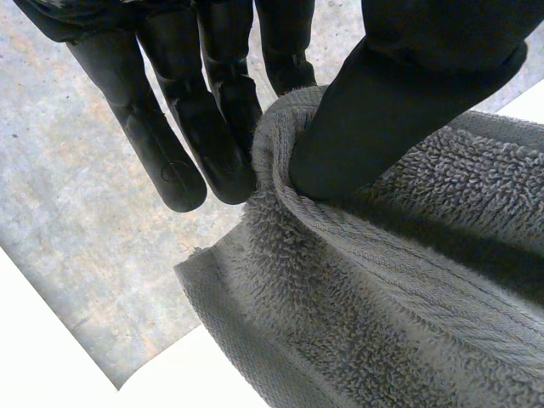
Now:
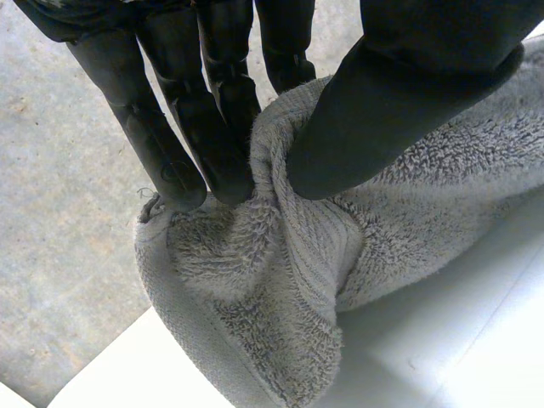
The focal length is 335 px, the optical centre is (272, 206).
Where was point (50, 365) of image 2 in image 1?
[129, 347]
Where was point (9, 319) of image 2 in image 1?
[102, 299]
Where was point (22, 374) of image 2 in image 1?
[105, 351]
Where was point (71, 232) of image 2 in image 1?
[163, 227]
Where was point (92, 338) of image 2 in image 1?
[167, 329]
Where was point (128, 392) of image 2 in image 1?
[206, 389]
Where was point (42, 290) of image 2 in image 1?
[131, 277]
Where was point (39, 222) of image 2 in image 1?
[138, 214]
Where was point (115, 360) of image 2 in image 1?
[188, 355]
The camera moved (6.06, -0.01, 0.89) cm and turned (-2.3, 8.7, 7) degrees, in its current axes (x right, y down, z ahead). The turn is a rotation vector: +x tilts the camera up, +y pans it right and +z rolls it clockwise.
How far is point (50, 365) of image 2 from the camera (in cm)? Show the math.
In image 1: (129, 347)
Lens distortion: small
Corrected for the turn = (129, 347) rotated by (2.3, -8.7, -7) degrees = (87, 362)
Disparity in x = 87 - 50 = 37 px
Pixels from centre = 87 - 272 = -185 px
Depth = (focal length * move right - pixels from centre * move ahead) / disparity = (335 * 6.06 - (-185) * 0.89) / 37 = (2030.1 - (-164.65)) / 37 = 2194.75 / 37 = 59.3 cm
